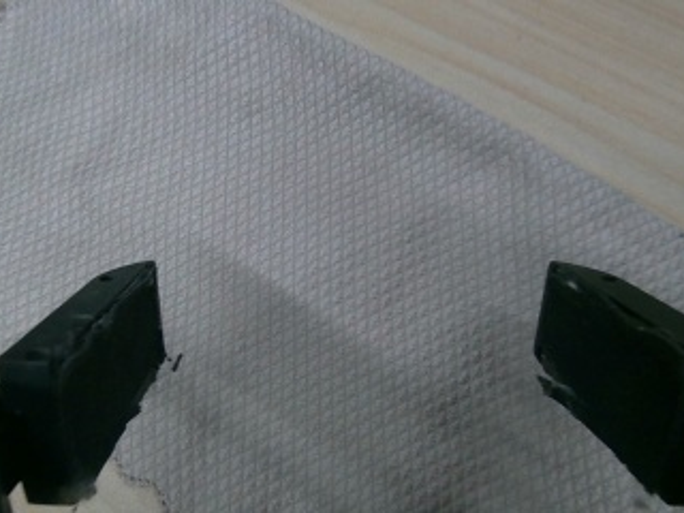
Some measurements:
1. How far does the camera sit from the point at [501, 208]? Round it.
13 cm
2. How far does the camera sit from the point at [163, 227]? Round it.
13 cm
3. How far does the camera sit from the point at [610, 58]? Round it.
14 cm
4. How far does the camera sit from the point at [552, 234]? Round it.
13 cm
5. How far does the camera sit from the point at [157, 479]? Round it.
11 cm
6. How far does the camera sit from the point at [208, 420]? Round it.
11 cm
